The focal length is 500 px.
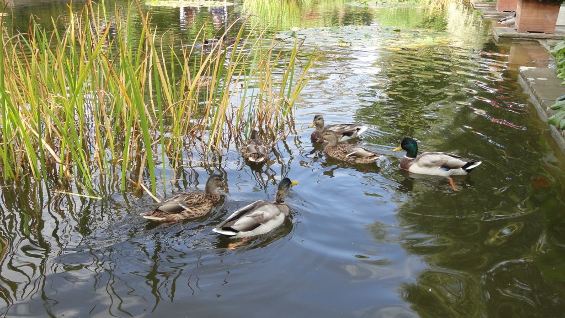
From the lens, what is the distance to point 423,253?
416 centimetres

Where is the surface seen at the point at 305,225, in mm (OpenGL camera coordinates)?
(223, -636, -4738)

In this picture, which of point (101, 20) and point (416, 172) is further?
point (101, 20)

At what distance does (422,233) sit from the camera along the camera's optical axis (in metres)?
4.51

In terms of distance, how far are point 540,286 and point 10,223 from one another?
4525 mm

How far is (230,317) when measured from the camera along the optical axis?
11.2 ft

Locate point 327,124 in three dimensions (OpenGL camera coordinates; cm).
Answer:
(73, 56, -804)

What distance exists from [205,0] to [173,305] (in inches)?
1064

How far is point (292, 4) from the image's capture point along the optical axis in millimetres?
25859

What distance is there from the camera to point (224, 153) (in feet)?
22.0

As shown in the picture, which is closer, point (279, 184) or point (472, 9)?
point (279, 184)

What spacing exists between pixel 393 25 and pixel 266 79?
14092mm

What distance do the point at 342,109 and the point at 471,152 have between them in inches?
108

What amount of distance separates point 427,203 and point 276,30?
108 inches

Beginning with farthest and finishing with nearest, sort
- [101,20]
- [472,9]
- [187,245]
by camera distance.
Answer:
[472,9] → [101,20] → [187,245]

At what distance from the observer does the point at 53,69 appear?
17.3ft

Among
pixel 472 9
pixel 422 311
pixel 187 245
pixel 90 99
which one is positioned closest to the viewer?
pixel 422 311

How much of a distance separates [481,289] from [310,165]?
3129mm

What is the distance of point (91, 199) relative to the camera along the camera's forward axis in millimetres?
5145

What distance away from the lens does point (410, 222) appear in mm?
4738

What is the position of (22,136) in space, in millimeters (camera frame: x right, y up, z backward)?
(-2565, 223, -4914)

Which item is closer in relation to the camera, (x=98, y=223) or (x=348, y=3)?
(x=98, y=223)

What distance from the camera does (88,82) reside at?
5.50m
